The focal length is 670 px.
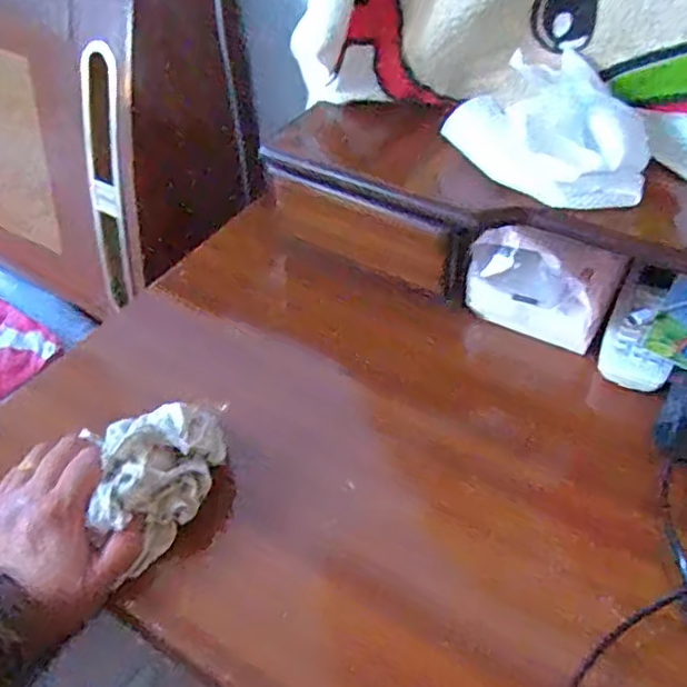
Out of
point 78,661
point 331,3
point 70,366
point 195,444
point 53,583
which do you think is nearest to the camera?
point 53,583

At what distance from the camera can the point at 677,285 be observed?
0.502 m

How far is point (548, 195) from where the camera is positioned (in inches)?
17.73

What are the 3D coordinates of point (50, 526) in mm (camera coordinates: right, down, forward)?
(-166, 103, 378)

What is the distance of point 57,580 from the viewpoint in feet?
1.211

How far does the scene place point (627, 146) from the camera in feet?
1.453

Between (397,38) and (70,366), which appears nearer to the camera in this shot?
(397,38)

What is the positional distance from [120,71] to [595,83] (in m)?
0.410

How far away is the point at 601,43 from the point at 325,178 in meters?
0.218

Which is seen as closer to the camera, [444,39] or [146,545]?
[146,545]

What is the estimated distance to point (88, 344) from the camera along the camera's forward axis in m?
0.578

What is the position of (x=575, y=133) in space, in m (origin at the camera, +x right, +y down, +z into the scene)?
(0.154, -0.139, 0.444)

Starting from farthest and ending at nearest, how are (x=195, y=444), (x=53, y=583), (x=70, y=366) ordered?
1. (x=70, y=366)
2. (x=195, y=444)
3. (x=53, y=583)

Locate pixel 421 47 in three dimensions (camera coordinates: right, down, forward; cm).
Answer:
(5.7, -21.7, 49.1)

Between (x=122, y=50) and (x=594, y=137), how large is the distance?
0.420 metres

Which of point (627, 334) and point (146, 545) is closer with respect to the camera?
point (146, 545)

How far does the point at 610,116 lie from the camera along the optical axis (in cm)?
45.2

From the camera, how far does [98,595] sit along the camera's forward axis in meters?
0.382

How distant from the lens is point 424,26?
48.3 cm

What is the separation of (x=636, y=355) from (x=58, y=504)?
1.265ft

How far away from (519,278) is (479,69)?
162 millimetres

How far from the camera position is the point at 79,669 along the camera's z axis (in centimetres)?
94.8

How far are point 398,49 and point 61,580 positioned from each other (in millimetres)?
432
